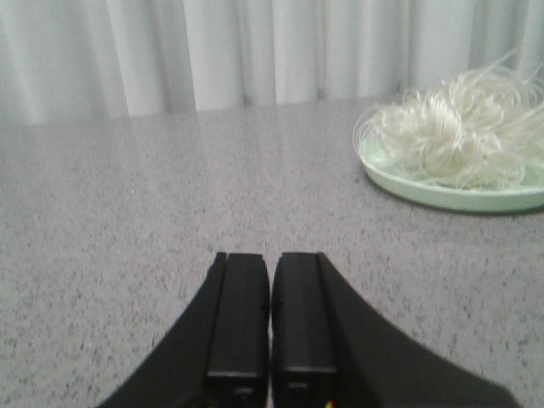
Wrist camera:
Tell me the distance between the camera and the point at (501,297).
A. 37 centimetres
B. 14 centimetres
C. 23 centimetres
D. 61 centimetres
C. 23 centimetres
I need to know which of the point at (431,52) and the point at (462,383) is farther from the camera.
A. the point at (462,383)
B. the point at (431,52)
B. the point at (431,52)
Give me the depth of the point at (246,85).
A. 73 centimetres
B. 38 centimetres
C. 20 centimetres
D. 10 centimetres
A. 73 centimetres
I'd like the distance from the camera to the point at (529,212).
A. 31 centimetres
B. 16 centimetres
A. 31 centimetres
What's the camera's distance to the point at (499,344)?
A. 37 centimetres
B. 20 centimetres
B. 20 centimetres
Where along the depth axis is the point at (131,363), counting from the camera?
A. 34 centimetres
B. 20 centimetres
B. 20 centimetres
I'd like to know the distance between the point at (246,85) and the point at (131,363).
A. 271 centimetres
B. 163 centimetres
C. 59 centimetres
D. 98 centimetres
C. 59 centimetres
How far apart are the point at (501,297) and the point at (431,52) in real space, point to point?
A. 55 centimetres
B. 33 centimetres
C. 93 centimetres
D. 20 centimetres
A. 55 centimetres
